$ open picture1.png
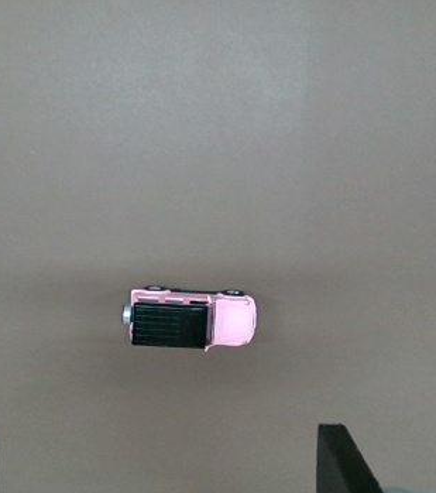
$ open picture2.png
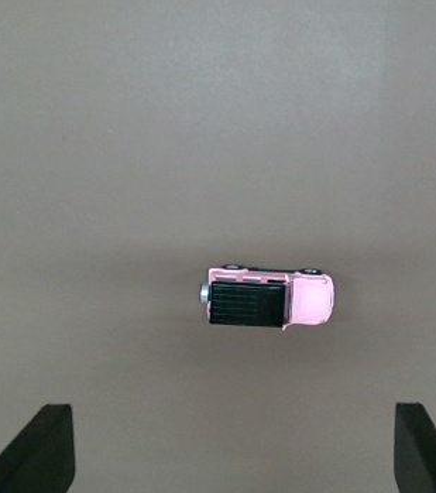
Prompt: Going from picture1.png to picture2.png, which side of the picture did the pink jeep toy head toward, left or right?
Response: right

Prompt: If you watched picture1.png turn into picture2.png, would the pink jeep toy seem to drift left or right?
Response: right

